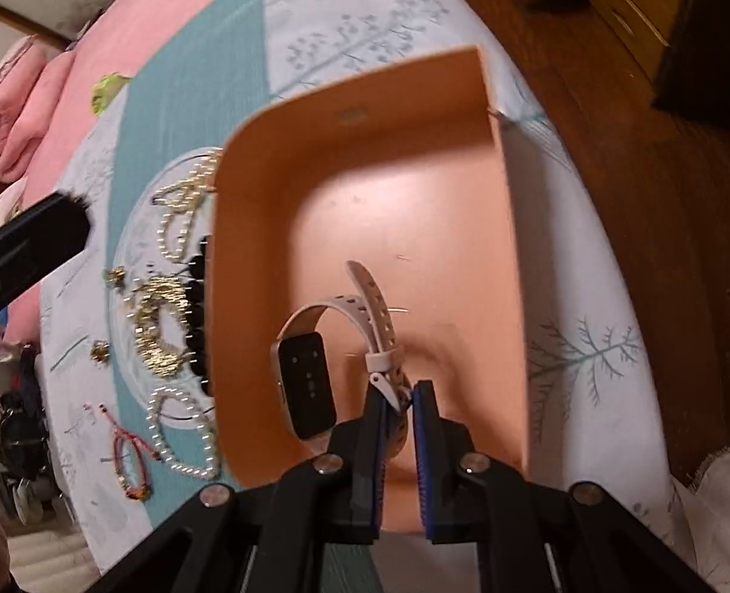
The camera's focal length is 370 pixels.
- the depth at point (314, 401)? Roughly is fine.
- ~15 cm
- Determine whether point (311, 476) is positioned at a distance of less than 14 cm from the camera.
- yep
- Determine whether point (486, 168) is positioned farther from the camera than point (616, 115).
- nope
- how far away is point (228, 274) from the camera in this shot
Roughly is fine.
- ~16 cm
